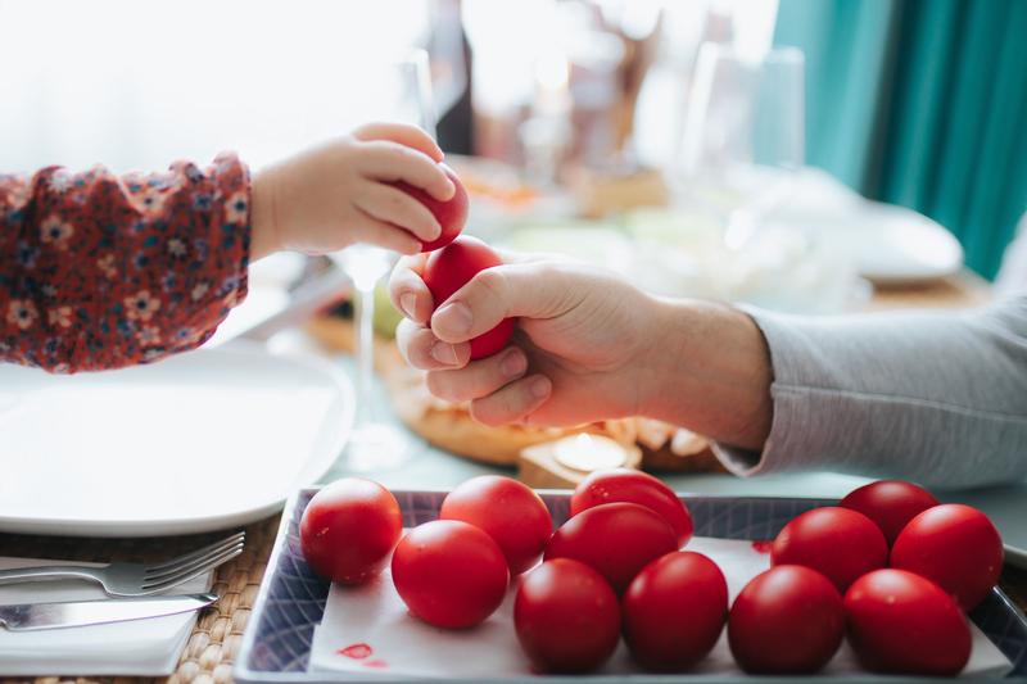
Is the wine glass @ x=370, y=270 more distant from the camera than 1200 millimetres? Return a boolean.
false
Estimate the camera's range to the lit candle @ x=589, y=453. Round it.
70 centimetres
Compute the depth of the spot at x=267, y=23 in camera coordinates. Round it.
121 centimetres
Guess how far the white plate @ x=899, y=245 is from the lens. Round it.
115 centimetres
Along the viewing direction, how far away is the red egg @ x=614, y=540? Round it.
55 centimetres
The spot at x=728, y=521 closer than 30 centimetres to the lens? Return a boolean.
false
